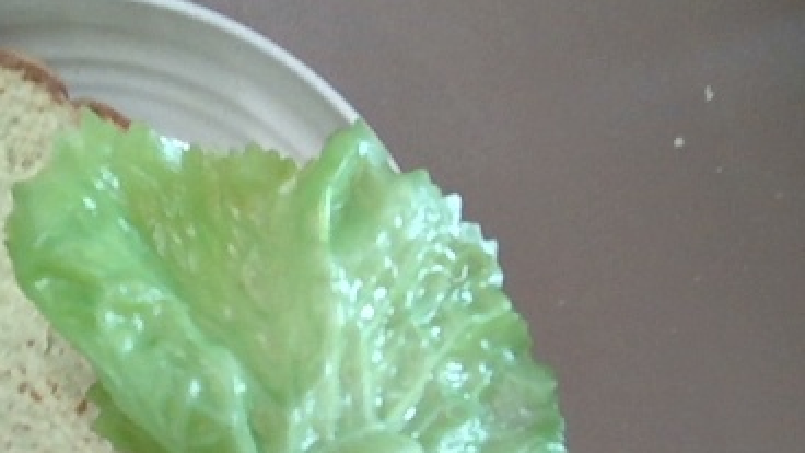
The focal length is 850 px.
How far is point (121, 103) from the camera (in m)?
0.236
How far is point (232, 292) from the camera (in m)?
0.141
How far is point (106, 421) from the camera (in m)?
0.145
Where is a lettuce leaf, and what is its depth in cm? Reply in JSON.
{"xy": [302, 338], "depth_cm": 14.1}
